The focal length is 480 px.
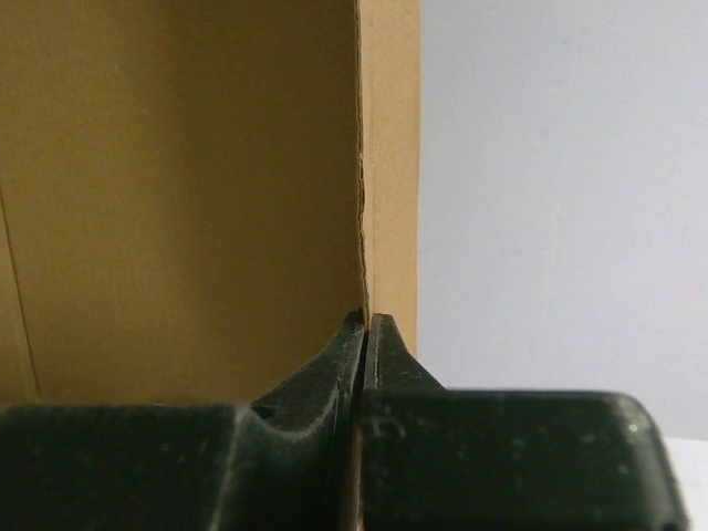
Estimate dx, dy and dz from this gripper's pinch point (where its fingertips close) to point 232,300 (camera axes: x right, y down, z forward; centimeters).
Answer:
(-5.6, -0.3, 5.6)

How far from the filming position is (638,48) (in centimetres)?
43.7

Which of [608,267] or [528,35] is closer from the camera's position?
[528,35]

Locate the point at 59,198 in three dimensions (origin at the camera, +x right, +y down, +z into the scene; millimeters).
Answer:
(-127, -29, 215)

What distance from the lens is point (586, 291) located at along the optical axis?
0.57 meters

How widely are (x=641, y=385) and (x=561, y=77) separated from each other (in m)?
0.42

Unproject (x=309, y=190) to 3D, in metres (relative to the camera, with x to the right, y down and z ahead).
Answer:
(-0.016, -0.028, 0.182)

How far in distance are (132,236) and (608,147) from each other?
0.47 meters

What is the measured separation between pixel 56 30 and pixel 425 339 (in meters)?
0.54

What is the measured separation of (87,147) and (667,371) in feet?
2.21

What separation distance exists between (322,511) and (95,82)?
0.19 m

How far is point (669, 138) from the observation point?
1.538 feet

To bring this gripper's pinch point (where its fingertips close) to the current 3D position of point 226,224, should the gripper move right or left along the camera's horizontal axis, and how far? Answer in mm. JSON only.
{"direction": "left", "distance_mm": 56}

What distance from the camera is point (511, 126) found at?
0.50 meters

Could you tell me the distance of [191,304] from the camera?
212 millimetres

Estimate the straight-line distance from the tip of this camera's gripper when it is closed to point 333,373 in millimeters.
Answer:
56

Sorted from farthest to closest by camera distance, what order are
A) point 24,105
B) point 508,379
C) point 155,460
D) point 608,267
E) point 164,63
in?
point 508,379
point 608,267
point 24,105
point 164,63
point 155,460

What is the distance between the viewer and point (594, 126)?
480 mm

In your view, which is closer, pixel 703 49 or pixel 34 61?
pixel 34 61

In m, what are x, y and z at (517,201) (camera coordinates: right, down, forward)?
(0.187, -0.073, 0.536)

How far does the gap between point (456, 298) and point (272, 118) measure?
1.556ft

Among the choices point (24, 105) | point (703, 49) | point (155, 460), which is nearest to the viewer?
point (155, 460)

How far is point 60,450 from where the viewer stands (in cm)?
3.3

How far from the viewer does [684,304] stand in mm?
549

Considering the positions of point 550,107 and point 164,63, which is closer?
point 164,63

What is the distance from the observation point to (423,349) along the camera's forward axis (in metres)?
0.66

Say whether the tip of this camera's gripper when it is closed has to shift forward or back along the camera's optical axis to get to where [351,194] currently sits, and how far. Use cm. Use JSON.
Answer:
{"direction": "forward", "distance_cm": 2.8}
